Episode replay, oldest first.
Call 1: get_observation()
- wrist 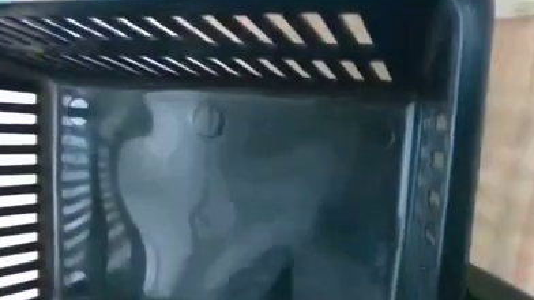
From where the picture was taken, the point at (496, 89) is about 111 millimeters away.
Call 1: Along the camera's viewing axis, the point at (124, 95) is 155 millimeters out.
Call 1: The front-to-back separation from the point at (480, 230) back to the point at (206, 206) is 30 millimeters.
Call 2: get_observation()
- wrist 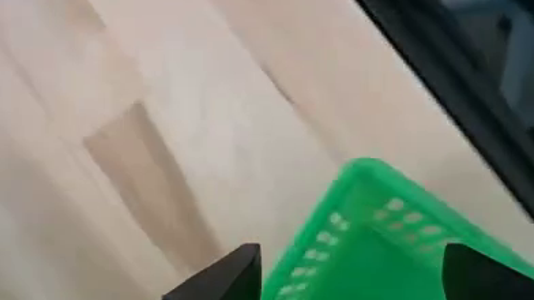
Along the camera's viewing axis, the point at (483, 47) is 206 millimeters out.
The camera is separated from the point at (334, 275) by 184 millimeters.
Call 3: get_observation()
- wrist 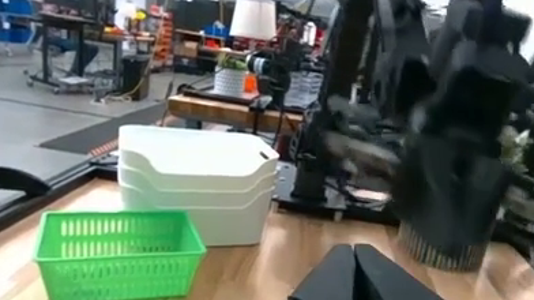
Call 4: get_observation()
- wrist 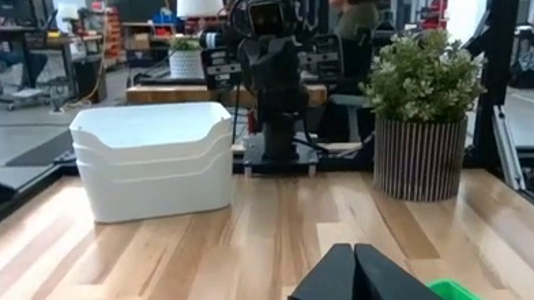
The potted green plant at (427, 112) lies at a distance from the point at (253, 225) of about 273 millimeters.
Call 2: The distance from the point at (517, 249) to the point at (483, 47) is 98 millimeters.
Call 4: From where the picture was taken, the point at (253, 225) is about 573 millimeters away.
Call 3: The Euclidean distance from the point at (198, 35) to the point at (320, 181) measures 4442 millimeters.
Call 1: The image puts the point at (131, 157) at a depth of 155 millimeters.
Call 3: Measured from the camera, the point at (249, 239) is 610 millimeters away.
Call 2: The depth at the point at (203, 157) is 213 millimeters.
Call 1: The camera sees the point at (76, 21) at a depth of 96 millimeters.
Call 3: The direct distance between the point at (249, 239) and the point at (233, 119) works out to 1243 millimeters.
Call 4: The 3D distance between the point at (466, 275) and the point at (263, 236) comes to 240 millimeters.
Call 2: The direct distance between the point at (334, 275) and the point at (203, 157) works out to 82 millimeters.
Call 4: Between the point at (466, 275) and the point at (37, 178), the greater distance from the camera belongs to the point at (37, 178).
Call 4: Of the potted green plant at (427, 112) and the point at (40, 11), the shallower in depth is the potted green plant at (427, 112).
